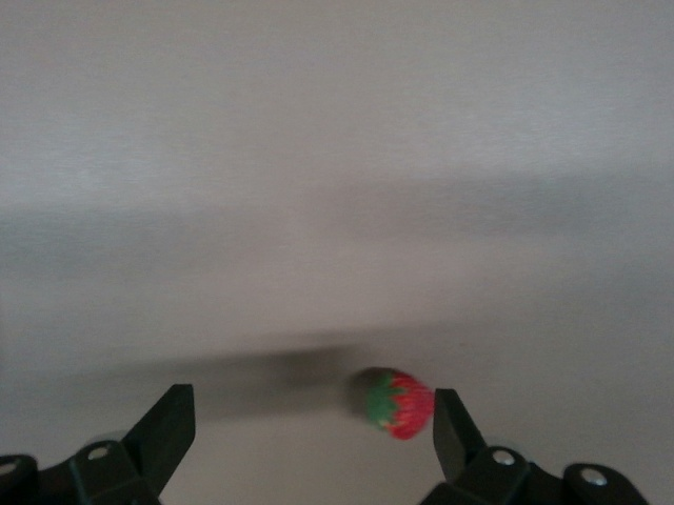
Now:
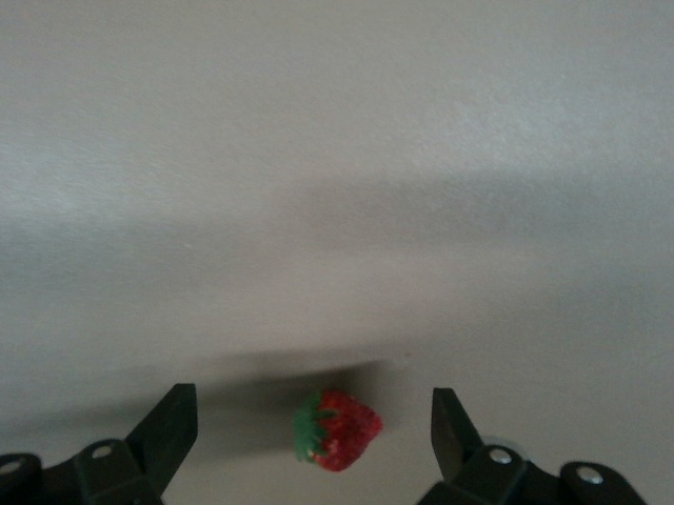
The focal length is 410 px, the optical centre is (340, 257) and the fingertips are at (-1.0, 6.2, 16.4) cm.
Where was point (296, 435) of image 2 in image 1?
[370, 406]
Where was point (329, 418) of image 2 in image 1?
[398, 394]
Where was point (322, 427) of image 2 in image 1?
[394, 402]
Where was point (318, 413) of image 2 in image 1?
[390, 390]
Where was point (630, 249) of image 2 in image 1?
[642, 247]
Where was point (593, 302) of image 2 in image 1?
[607, 295]
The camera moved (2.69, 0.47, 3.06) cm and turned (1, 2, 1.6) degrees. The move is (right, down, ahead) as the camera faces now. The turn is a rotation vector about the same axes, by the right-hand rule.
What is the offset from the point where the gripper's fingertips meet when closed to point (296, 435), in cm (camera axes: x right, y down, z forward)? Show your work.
Match in image 1: (370, 406)
Lens distortion: small
Corrected for the turn = (370, 406) rotated by (-1, -2, -1.6) degrees = (360, 413)
Shift in x = 360 - 296 = 64 px
Pixels from centre = 360 - 340 = 20 px
Depth = (focal length * move right - pixels from centre * move ahead) / shift = (410 * 2.69 - 20 * 3.06) / 64 = (1102.9 - 61.2) / 64 = 1041.7 / 64 = 16.3 cm
Right of the camera = (x - centre x) * depth / focal length = (296 - 340) * 16.3 / 410 = -1.7 cm
Down from the camera = (y - centre y) * depth / focal length = (435 - 257) * 16.3 / 410 = 7.1 cm
Offset = (right, down, depth) - fingertips = (-1.7, 7.1, 16.3) - (-1.0, 6.2, 16.4) = (-0.7, 0.9, -0.1) cm
Would closing now pinch that exact spot? yes
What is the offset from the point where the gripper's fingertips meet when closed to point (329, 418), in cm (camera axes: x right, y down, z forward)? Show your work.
Match in image 1: (398, 394)
Lens distortion: small
Corrected for the turn = (398, 394) rotated by (-1, -2, -1.6) degrees = (388, 400)
Shift in x = 388 - 329 = 59 px
Pixels from centre = 388 - 340 = 48 px
Depth = (focal length * move right - pixels from centre * move ahead) / shift = (410 * 2.69 - 48 * 3.06) / 59 = (1102.9 - 146.88) / 59 = 956.02 / 59 = 16.2 cm
Right of the camera = (x - centre x) * depth / focal length = (329 - 340) * 16.2 / 410 = -0.4 cm
Down from the camera = (y - centre y) * depth / focal length = (418 - 257) * 16.2 / 410 = 6.4 cm
Offset = (right, down, depth) - fingertips = (-0.4, 6.4, 16.2) - (-1.0, 6.2, 16.4) = (0.6, 0.2, -0.2) cm
Would closing now pinch that exact spot? yes
